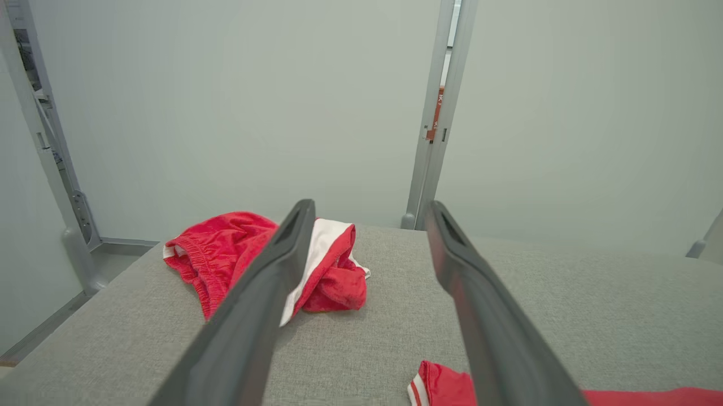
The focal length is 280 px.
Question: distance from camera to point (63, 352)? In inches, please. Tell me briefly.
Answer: The range from the camera to point (63, 352) is 9.9 inches.

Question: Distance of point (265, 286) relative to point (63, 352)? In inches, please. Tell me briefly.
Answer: Going straight from point (63, 352) to point (265, 286) covers 13.7 inches.

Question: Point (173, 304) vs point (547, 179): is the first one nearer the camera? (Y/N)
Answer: Y

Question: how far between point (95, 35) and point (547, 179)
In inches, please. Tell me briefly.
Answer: The straight-line distance between point (95, 35) and point (547, 179) is 49.5 inches.

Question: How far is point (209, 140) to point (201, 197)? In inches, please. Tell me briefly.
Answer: The vector from point (209, 140) to point (201, 197) has a length of 7.2 inches.

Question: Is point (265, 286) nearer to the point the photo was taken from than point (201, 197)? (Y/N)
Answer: Y

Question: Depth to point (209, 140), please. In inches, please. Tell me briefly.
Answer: In this image, the depth of point (209, 140) is roughly 29.8 inches.

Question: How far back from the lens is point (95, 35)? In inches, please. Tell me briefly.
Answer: The estimated depth of point (95, 35) from the camera is 25.6 inches.

